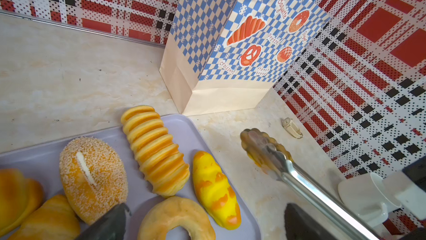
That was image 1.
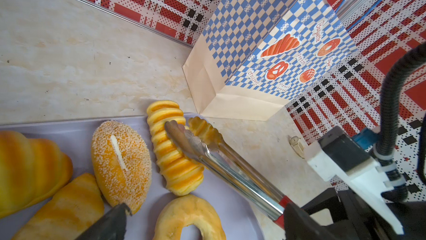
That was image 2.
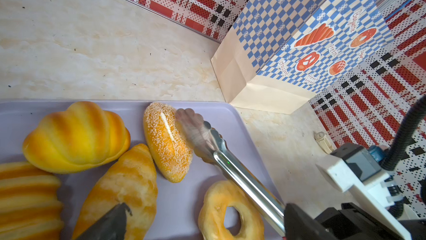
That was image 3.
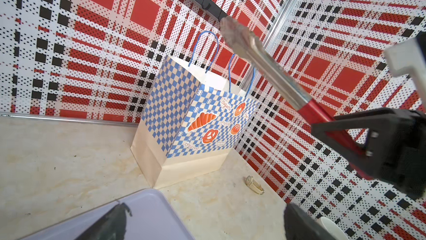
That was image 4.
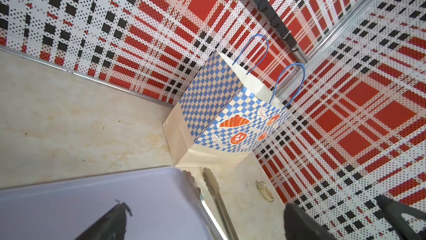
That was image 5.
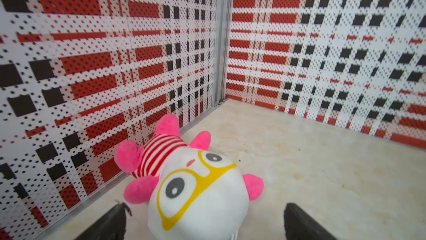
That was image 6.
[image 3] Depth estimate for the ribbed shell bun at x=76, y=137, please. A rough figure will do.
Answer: 0.15 m
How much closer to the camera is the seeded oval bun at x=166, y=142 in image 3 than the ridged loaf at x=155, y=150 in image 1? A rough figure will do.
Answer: 0.05 m
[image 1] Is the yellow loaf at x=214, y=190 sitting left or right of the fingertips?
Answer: Right
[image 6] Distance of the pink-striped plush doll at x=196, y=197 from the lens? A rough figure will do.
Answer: 0.16 m
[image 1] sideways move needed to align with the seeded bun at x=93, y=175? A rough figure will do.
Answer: 0.12 m left
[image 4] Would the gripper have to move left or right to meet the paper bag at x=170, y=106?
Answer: Left
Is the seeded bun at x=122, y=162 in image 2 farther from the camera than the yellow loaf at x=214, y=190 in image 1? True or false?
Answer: False
